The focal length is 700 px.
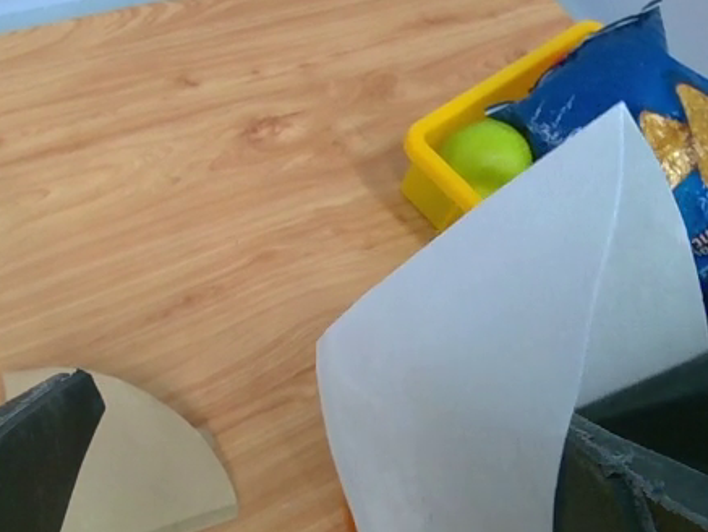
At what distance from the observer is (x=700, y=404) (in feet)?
0.407

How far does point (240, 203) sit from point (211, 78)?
11.8cm

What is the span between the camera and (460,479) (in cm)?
14.3

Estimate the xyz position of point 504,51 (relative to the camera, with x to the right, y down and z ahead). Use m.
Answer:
(0.137, -0.197, 0.672)

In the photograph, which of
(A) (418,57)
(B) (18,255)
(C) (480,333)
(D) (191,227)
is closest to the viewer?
(C) (480,333)

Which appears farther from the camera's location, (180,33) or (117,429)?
(180,33)

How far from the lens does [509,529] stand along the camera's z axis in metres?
0.134

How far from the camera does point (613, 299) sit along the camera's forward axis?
0.126 metres

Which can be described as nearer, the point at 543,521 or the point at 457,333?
the point at 543,521

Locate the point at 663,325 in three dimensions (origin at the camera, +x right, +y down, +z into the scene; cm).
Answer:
(5.4, 1.1, 12.8)

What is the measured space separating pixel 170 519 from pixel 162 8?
0.409 meters

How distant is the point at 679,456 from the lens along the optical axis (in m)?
0.130

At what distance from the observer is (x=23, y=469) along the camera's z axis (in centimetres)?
10.9

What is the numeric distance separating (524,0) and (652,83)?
262 millimetres

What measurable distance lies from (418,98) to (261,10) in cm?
15.4

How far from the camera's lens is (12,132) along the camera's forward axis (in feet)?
1.566

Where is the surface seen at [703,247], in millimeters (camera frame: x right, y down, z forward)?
(228, -11, 482)

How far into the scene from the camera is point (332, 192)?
0.532 m

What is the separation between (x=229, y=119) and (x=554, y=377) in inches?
17.71

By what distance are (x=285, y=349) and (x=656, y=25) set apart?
1.178ft

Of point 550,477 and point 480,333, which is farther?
point 480,333

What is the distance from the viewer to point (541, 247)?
0.428 ft

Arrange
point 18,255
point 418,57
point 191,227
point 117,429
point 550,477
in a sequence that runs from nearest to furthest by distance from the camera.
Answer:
point 550,477
point 117,429
point 18,255
point 191,227
point 418,57
